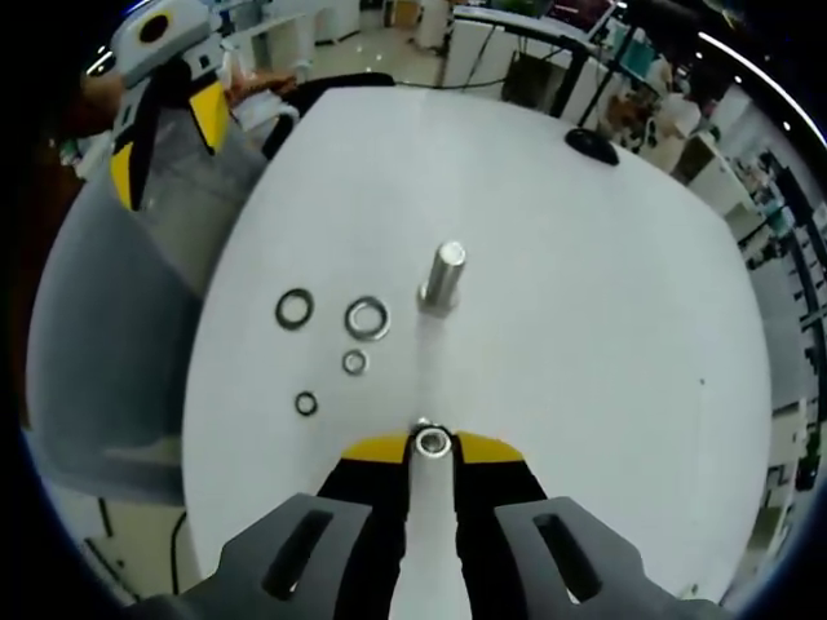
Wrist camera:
Edge to edge, the small washer at pixel (363, 335) spans 0.03 m.
The range from the camera to the small washer at pixel (363, 335) is 0.20 m.
